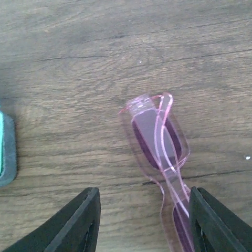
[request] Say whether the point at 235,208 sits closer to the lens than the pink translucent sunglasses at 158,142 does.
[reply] yes
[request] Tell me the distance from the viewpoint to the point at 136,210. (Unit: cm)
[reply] approx. 15.1 cm
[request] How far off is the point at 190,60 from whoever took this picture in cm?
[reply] approx. 19.3 cm
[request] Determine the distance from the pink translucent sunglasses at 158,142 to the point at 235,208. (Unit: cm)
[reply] approx. 7.3 cm
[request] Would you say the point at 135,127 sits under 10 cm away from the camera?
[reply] no
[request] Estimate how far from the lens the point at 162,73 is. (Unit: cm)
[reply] approx. 19.3 cm
